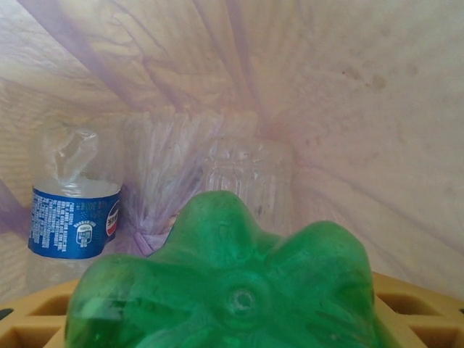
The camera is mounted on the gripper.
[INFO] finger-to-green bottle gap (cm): 4
